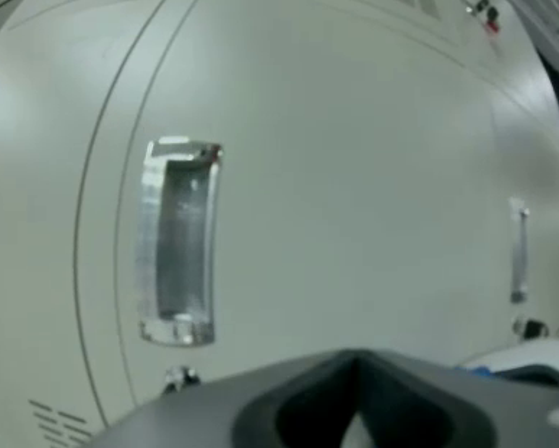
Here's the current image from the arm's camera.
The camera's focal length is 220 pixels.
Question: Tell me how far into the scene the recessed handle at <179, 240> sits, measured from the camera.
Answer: 11.7 centimetres

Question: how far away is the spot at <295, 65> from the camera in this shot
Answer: 13.4 centimetres

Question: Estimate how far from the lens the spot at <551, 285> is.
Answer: 12.9 centimetres

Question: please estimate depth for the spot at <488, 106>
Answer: 14.6 centimetres

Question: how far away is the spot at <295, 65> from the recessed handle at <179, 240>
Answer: 12.9 centimetres

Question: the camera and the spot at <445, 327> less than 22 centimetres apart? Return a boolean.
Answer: true

